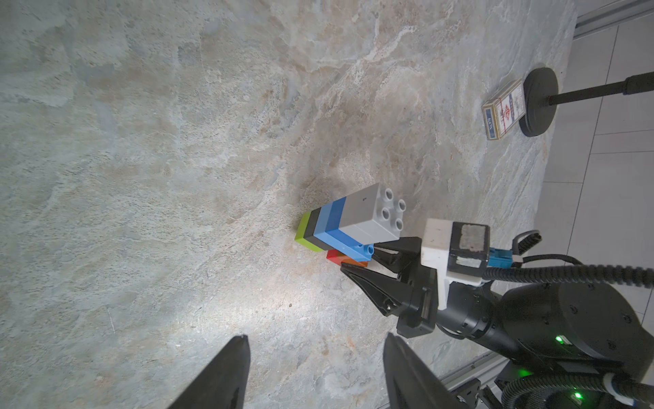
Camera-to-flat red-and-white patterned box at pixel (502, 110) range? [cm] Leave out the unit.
37.8
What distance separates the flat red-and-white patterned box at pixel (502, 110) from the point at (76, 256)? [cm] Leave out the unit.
57.0
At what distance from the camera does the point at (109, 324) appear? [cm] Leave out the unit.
19.8
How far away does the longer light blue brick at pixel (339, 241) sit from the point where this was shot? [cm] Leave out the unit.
21.8
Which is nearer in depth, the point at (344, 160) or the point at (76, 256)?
point at (76, 256)
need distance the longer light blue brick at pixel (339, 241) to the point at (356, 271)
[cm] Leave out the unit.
4.7
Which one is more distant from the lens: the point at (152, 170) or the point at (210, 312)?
point at (210, 312)
